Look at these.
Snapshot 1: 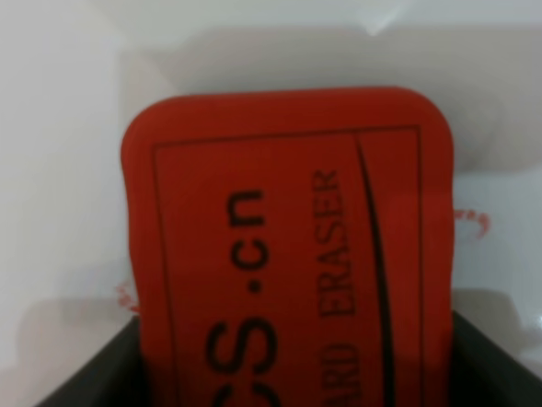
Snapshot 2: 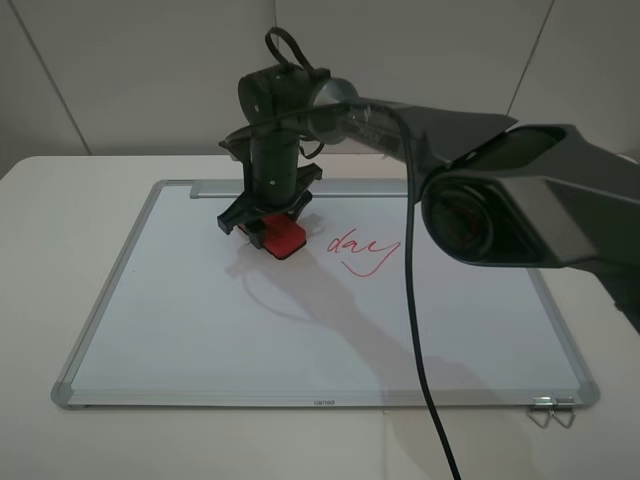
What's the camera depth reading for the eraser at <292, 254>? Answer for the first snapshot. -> ~0.093 m
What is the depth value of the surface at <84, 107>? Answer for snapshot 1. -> ~0.116 m
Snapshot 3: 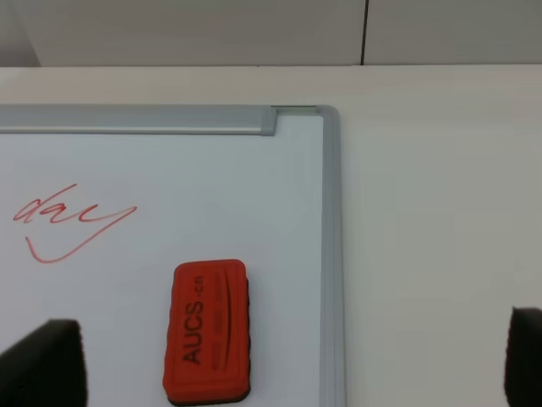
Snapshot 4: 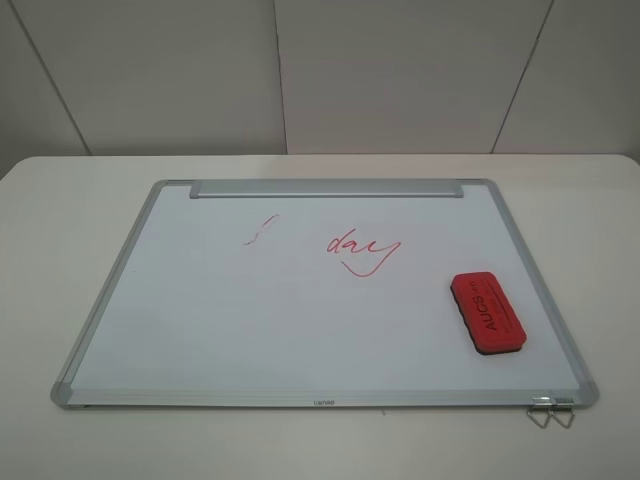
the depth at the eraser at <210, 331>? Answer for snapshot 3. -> ~0.370 m
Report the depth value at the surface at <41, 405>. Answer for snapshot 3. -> ~0.102 m
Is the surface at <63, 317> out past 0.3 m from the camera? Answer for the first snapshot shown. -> no
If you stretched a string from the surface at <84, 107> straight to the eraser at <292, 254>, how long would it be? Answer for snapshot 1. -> ~0.056 m
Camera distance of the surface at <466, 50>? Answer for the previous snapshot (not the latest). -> ~0.623 m
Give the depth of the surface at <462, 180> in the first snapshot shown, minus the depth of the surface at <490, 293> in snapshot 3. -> -0.295 m
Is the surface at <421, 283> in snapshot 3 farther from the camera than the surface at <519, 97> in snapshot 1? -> yes
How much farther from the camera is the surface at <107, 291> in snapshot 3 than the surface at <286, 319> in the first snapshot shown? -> 0.334 m
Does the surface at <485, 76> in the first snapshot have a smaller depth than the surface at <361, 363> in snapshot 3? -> yes
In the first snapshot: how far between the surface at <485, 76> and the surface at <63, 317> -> ~0.105 m
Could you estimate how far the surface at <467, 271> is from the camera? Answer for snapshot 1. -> ~0.127 m
